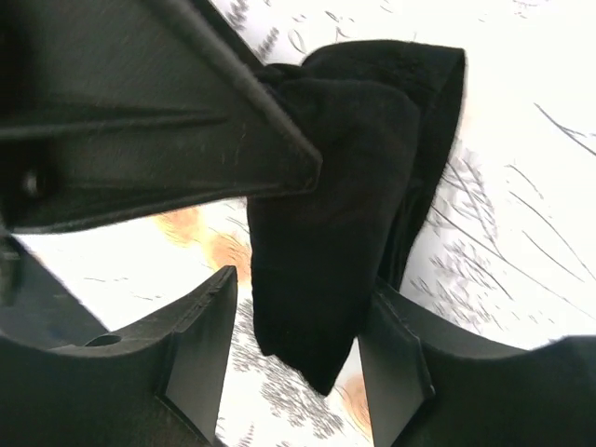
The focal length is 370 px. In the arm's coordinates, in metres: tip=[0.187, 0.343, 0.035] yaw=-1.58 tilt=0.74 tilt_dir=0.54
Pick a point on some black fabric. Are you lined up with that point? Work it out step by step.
Black fabric: at (375, 104)
Where the gripper would land, going straight down: (294, 274)
Error right in the image ≈ 0.034 m
Error up in the image ≈ 0.063 m
Image right, in the arm's axes = (cos(yaw), sin(yaw)) = (cos(-1.58), sin(-1.58)) = (-0.009, -1.000)
Image up, in the arm's axes = (-sin(yaw), cos(yaw)) = (1.000, -0.009)
Move = error right × image right + error up × image up = 0.034 × (-0.009, -1.000) + 0.063 × (1.000, -0.009) = (0.063, -0.035) m
New position = tip + move = (0.187, 0.343) + (0.063, -0.035) = (0.250, 0.308) m
Length of the move = √(0.063² + (-0.035)²) = 0.072 m
Lined up (within 0.02 m)? 0.072 ≥ 0.02, so no
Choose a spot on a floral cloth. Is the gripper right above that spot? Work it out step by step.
Floral cloth: at (501, 263)
Where the gripper would land, going straight down: (294, 274)
Error right in the image ≈ 0.075 m
Error up in the image ≈ 0.009 m
Image right, in the arm's axes = (cos(yaw), sin(yaw)) = (cos(-1.58), sin(-1.58)) = (-0.009, -1.000)
Image up, in the arm's axes = (-sin(yaw), cos(yaw)) = (1.000, -0.009)
Move = error right × image right + error up × image up = 0.075 × (-0.009, -1.000) + 0.009 × (1.000, -0.009) = (0.008, -0.075) m
New position = tip + move = (0.187, 0.343) + (0.008, -0.075) = (0.195, 0.268) m
Length of the move = √(0.008² + (-0.075)²) = 0.075 m
Lined up (within 0.02 m)? 0.075 ≥ 0.02, so no
